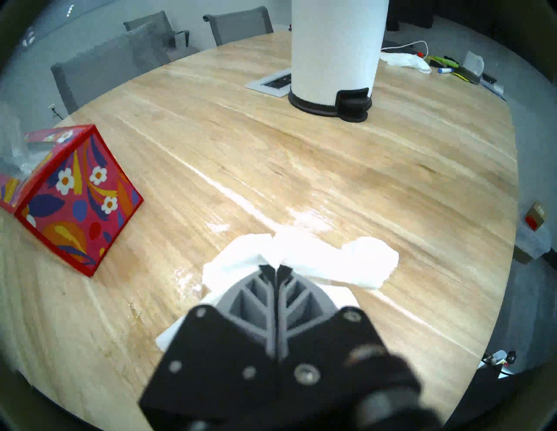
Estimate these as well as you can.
(1) Pixel column 81, row 183 is how far from pixel column 279, row 156, in mm? Digits only.
Solution: 252
(2) Next, the distance between pixel column 166, row 362 and pixel column 388, row 380. Use mm. Digits only.
Solution: 58
(3) pixel column 101, row 85 vs pixel column 279, row 156, which is further away
Solution: pixel column 101, row 85
(4) Need depth of pixel column 415, row 364 from the camera. Use mm. Digits only.
Solution: 152
(5) Roughly how far is pixel column 101, row 85 from pixel column 321, row 22 in the actual scene, in mm? Digits only.
Solution: 820
(6) What's the distance from my viewpoint to pixel column 166, row 362, in mm? Digits only.
Solution: 52
(7) Is it pixel column 388, row 380 or pixel column 321, row 22 that's closer to the camera?
Solution: pixel column 388, row 380
(8) For this image, determine the depth of pixel column 81, row 183. Use mm. Digits only.
Solution: 181
